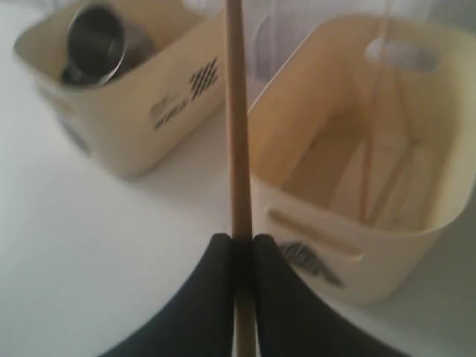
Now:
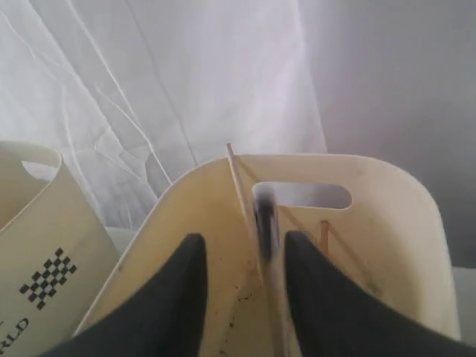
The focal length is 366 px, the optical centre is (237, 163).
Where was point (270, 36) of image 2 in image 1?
out of view
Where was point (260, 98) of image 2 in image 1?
out of view
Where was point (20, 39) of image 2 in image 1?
out of view
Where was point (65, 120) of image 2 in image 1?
out of view
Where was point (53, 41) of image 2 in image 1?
out of view
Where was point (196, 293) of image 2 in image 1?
on the gripper
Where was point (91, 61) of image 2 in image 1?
out of view
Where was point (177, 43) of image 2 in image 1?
out of view
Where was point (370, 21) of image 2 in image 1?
out of view
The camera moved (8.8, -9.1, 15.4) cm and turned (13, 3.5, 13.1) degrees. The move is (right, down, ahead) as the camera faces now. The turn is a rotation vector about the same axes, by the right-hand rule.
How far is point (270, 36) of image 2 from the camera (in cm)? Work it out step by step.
In image 1: out of view, so can't triangulate
Estimated depth ≈ 30.4 cm
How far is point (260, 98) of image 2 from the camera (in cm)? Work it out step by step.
In image 1: out of view, so can't triangulate
Estimated depth ≈ 34.7 cm
